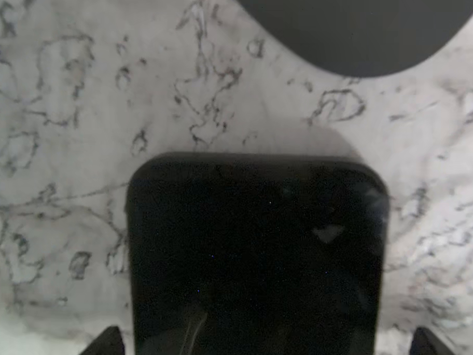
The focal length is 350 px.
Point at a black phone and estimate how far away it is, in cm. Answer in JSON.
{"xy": [258, 236], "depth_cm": 9.5}
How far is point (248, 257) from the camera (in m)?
0.096
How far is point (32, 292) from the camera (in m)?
0.102
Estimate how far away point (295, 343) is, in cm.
10.2
